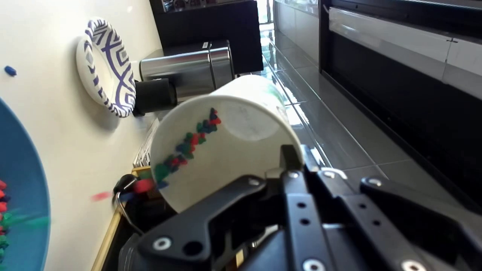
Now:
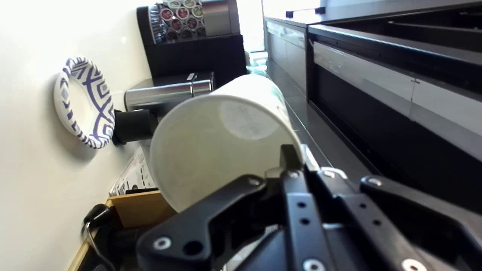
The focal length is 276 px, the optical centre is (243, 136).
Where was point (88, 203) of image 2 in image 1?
[116, 173]
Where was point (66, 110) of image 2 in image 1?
[92, 75]
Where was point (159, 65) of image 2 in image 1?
[169, 34]
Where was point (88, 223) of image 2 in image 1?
[118, 192]
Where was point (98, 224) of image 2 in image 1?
[128, 193]
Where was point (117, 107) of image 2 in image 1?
[135, 76]
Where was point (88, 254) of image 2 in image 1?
[121, 223]
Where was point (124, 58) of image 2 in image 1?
[135, 25]
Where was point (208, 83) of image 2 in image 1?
[226, 51]
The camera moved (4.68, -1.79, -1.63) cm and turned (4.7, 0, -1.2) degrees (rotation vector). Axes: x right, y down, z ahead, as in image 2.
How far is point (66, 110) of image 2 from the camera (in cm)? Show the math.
In image 1: (92, 75)
Lens distortion: small
Corrected for the turn = (92, 75) rotated by (-4.7, 0, 1.2) degrees = (95, 95)
Parallax in x = 95 - 66 = 29 px
Pixels from centre = 95 - 243 = -148 px
Depth = (focal length * move right - pixels from centre * move ahead) / parallax = (276 * 4.68 - (-148) * (-1.63)) / 29 = (1291.68 - 241.24) / 29 = 1050.44 / 29 = 36.2 cm
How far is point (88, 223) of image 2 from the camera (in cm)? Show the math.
In image 1: (118, 192)
Lens distortion: small
Corrected for the turn = (118, 192) rotated by (-4.7, 0, 1.2) degrees = (114, 213)
Parallax in x = 114 - 88 = 26 px
Pixels from centre = 114 - 243 = -129 px
Depth = (focal length * move right - pixels from centre * move ahead) / parallax = (276 * 4.68 - (-129) * (-1.63)) / 26 = (1291.68 - 210.27) / 26 = 1081.41 / 26 = 41.6 cm
